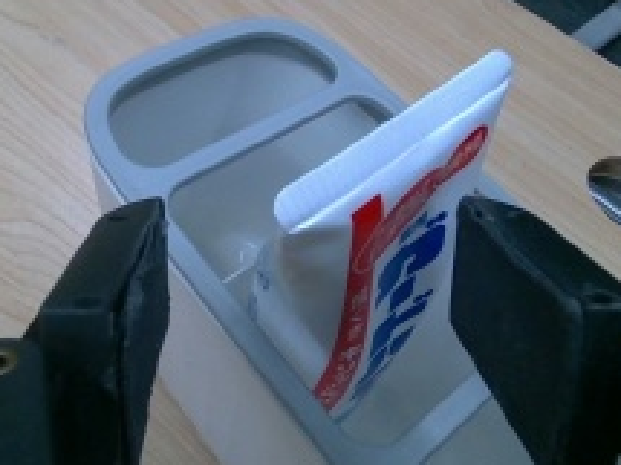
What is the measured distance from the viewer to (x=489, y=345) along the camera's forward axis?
94 millimetres

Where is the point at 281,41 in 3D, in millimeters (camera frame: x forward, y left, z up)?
(180, 9, 55)

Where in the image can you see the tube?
(385, 272)

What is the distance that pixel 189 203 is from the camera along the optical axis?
148mm

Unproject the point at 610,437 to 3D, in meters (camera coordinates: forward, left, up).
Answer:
(0.078, -0.035, -0.024)

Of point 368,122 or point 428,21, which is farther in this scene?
point 428,21

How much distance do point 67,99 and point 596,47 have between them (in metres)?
1.462

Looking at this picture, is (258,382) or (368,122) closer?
(258,382)

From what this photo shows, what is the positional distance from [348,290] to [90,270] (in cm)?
5.2

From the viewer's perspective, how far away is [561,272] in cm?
8.1

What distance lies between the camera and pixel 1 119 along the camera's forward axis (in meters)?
0.279

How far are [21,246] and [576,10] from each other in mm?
1655

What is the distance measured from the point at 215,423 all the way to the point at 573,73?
0.300m

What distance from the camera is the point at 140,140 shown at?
0.154 metres

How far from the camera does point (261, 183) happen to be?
16.3 cm

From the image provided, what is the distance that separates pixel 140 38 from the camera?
32.4cm

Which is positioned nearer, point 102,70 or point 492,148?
point 102,70

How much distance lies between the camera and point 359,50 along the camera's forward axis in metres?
0.351

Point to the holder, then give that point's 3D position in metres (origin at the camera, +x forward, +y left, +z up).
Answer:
[131,125], at (0.154, 0.045, 0.027)
